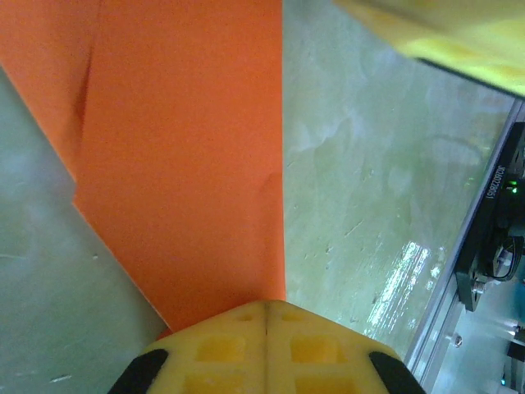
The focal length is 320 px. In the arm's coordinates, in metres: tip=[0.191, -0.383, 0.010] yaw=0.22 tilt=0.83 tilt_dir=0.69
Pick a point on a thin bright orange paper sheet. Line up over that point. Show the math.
Thin bright orange paper sheet: pixel (179, 190)
Spot straight below the gripper: (266, 297)
Offset right in the image ≈ -0.029 m
Offset up in the image ≈ 0.034 m
Image right, in the arm's axes = (cos(yaw), sin(yaw)) = (cos(0.22), sin(0.22)) = (0.976, 0.218)
Image up, in the arm's axes = (-sin(yaw), cos(yaw)) = (-0.218, 0.976)
Move = offset right × image right + offset up × image up = -0.029 × (0.976, 0.218) + 0.034 × (-0.218, 0.976) = (-0.036, 0.027) m
Target = tip + move = (0.191, -0.383) + (-0.036, 0.027) = (0.155, -0.356) m
Distance to move = √((-0.036)² + 0.027²) = 0.045 m
Lined up before the move (within 0.02 m)? 0.045 ≥ 0.02, so no
